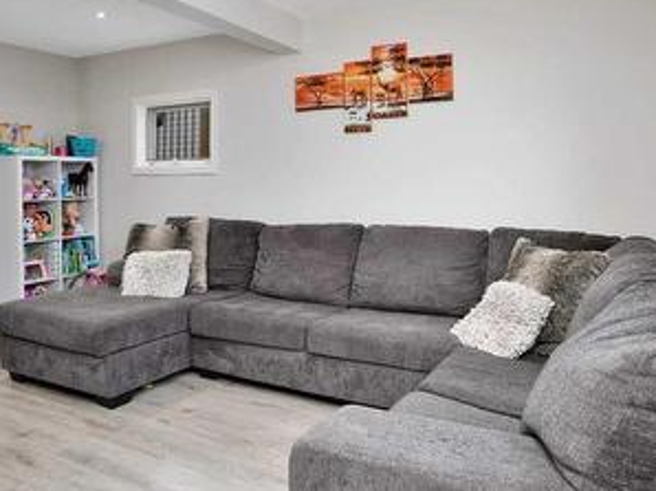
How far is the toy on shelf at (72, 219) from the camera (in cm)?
487.9
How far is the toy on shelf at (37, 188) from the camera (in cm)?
460.5
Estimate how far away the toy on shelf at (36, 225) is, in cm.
460.2
